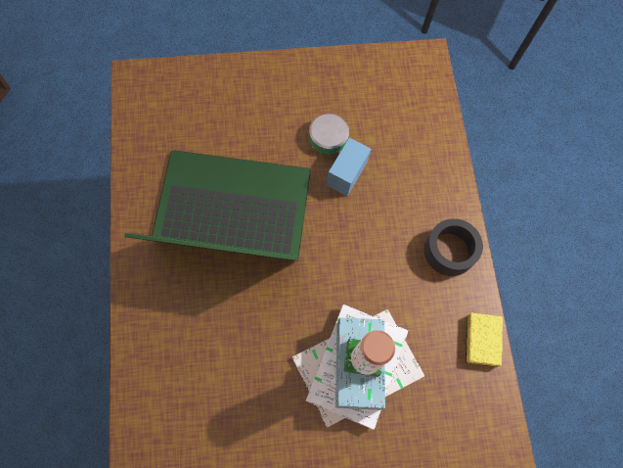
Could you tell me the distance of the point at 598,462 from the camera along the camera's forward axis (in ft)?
6.536

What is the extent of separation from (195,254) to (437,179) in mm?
533

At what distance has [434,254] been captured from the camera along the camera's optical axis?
119.1 centimetres

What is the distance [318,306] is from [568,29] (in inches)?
78.10

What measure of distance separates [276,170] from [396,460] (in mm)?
613

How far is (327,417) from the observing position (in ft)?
3.652

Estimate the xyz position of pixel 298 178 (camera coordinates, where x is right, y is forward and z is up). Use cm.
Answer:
(-2.7, 126.7, 11.6)

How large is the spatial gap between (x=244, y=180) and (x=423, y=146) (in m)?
0.395

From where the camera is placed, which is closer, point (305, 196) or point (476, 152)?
point (305, 196)

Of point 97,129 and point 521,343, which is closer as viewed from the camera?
point 521,343

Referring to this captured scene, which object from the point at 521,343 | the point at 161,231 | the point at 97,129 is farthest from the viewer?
the point at 97,129

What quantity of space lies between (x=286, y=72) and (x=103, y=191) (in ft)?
3.681

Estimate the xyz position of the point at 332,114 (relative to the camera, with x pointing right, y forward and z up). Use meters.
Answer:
(0.043, 1.297, 0.256)

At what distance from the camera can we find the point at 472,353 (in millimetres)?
1151

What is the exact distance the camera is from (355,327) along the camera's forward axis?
1.099m

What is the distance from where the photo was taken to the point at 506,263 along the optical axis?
220.0cm

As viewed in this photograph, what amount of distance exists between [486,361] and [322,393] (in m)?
0.314

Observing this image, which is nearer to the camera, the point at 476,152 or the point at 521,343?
the point at 521,343

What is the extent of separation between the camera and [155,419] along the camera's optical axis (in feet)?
3.623

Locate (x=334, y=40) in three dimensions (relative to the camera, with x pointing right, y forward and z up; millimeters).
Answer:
(95, 2479, 789)

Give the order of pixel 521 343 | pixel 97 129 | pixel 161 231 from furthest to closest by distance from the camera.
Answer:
pixel 97 129
pixel 521 343
pixel 161 231

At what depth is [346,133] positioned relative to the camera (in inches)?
50.50

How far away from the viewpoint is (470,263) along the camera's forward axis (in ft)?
3.897
